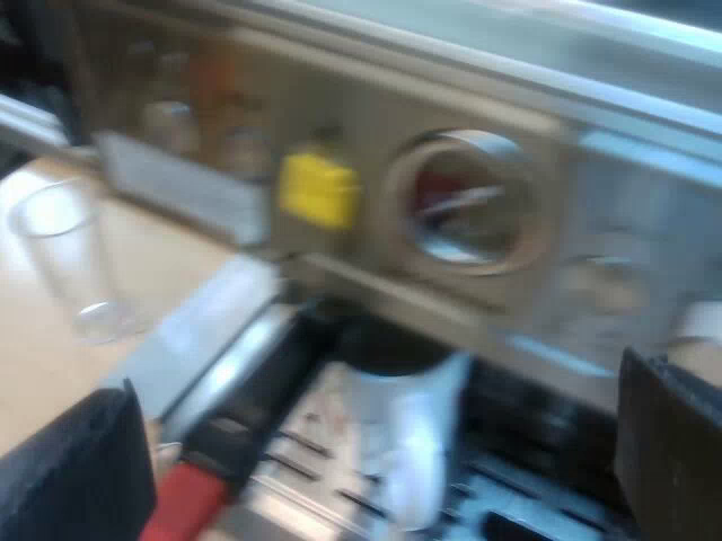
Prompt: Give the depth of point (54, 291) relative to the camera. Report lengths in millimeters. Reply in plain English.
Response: From the viewpoint of this photo, point (54, 291) is 546 millimeters away.

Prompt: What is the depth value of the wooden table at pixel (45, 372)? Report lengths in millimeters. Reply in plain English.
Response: The wooden table at pixel (45, 372) lies at roughly 491 millimeters from the camera.

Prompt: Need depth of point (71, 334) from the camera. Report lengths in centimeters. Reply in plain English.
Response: The camera sees point (71, 334) at a depth of 51.6 centimeters.

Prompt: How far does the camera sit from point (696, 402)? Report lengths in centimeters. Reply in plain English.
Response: The camera is separated from point (696, 402) by 8.7 centimeters.

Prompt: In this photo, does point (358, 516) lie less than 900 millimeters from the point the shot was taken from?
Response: Yes.

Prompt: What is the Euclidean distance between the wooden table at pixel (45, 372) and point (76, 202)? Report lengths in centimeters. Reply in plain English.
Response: The straight-line distance between the wooden table at pixel (45, 372) and point (76, 202) is 12.5 centimeters.

